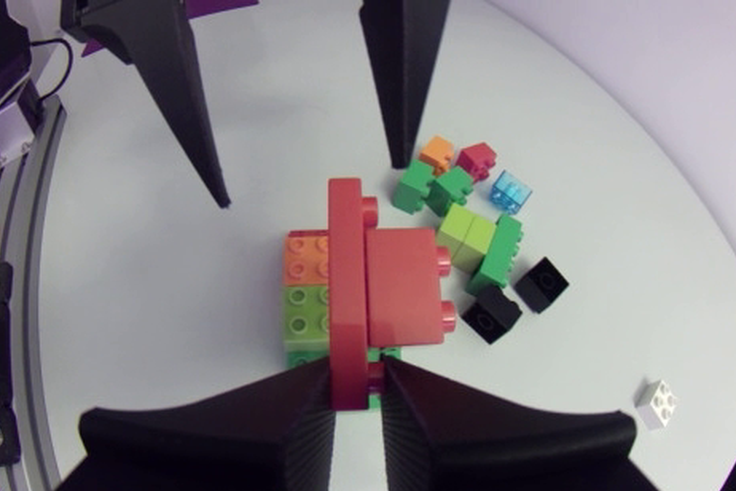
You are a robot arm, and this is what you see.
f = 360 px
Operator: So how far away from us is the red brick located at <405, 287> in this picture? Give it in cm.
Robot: The red brick located at <405, 287> sits about 11.6 centimetres away.
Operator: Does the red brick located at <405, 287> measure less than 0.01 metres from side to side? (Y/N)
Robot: N
